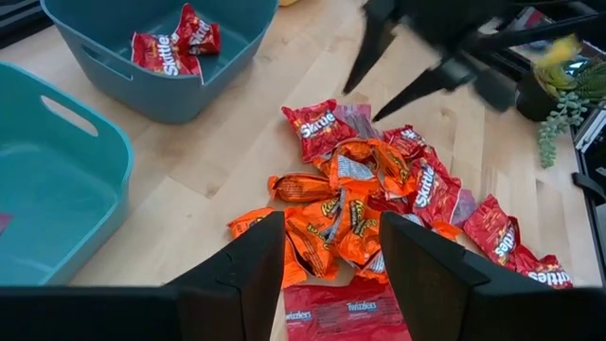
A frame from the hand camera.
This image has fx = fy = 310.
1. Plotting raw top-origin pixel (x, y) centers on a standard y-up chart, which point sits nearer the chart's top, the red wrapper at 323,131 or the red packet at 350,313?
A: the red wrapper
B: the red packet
B: the red packet
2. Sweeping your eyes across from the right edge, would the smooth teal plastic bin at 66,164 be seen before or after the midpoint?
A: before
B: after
B: after
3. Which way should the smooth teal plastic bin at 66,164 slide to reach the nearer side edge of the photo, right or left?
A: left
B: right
A: left
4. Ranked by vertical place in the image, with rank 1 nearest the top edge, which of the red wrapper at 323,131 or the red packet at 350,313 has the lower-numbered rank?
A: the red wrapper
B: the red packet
A: the red wrapper
